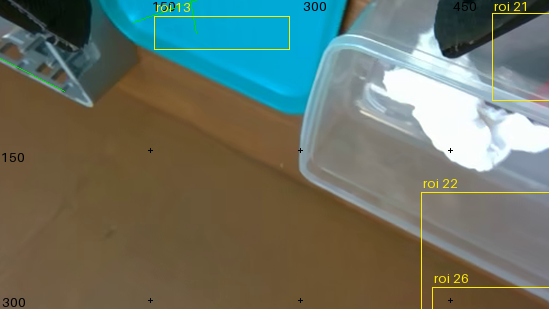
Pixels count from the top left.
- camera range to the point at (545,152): 32.1 centimetres
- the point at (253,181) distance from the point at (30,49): 42.0 centimetres
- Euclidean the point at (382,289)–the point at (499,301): 18.9 centimetres
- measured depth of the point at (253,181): 62.6 centimetres
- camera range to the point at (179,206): 59.3 centimetres
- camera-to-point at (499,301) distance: 57.3 centimetres
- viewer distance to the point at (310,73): 38.6 centimetres
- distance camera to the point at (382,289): 56.2 centimetres
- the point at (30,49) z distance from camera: 56.8 centimetres
